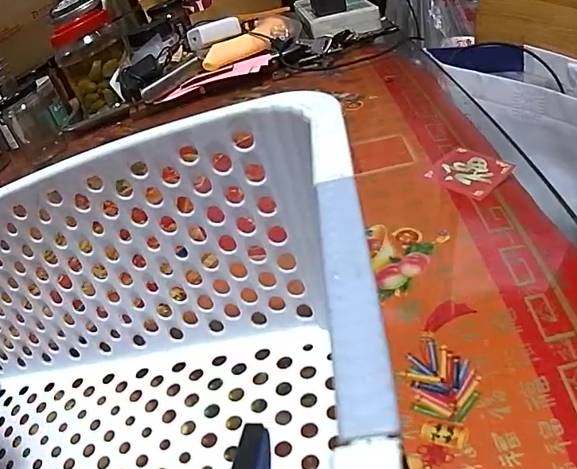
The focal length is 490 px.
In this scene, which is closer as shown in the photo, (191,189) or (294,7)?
(191,189)

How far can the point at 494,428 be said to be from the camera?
190 millimetres

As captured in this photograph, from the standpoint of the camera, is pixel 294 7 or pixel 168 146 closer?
pixel 168 146

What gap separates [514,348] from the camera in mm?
219

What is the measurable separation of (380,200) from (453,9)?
57.2cm

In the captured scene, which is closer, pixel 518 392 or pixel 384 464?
pixel 384 464

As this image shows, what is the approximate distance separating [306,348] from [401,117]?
268 millimetres

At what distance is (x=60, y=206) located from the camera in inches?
8.46

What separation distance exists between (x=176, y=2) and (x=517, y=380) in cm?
74.3

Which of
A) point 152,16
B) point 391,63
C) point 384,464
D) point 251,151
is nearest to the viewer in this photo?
point 384,464

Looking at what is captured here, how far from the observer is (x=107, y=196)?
21.1cm

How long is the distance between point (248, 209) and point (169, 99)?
0.425m

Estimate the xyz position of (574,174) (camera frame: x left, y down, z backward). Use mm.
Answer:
(-285, -70, -434)

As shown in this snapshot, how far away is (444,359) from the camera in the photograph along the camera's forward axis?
226 mm

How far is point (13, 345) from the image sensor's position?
27.0cm

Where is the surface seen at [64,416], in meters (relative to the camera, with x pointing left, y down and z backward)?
(0.129, 0.098, -0.243)

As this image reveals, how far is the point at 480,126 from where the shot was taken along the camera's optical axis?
15.30 inches

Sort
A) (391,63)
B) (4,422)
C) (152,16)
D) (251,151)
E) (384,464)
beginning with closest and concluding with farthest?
1. (384,464)
2. (251,151)
3. (4,422)
4. (391,63)
5. (152,16)

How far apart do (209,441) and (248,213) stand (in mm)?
105

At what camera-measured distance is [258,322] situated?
24.9cm

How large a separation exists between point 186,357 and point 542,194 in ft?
0.830

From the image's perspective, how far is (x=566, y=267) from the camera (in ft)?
0.820

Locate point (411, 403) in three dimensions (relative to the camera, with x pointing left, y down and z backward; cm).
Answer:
(-5.7, 7.7, -21.2)
